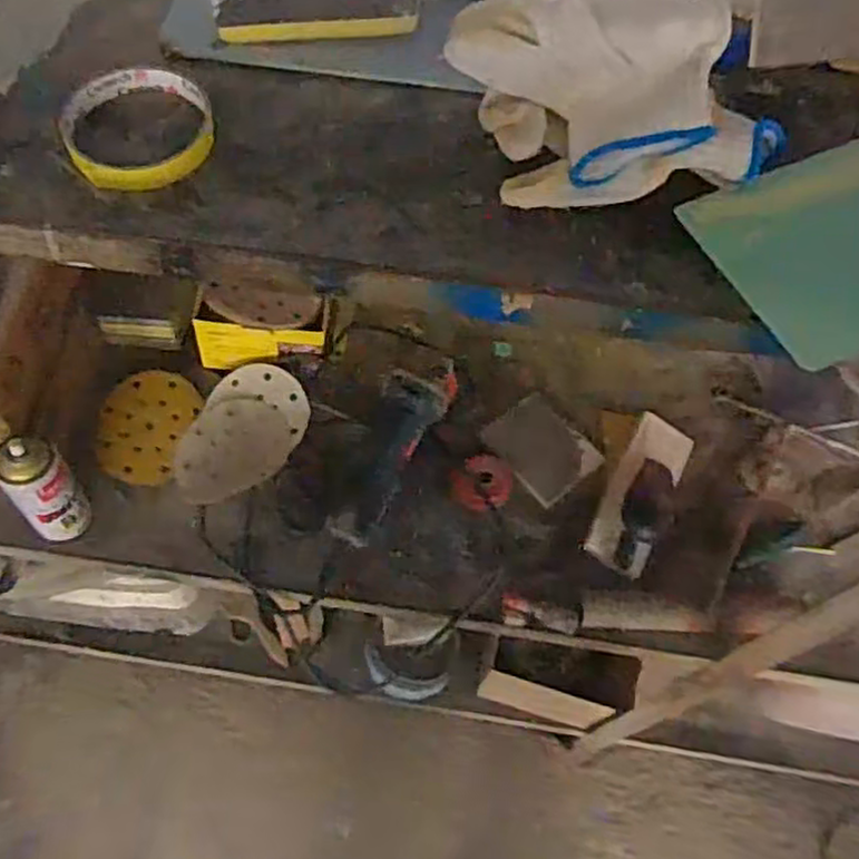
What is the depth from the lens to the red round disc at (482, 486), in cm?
90.3
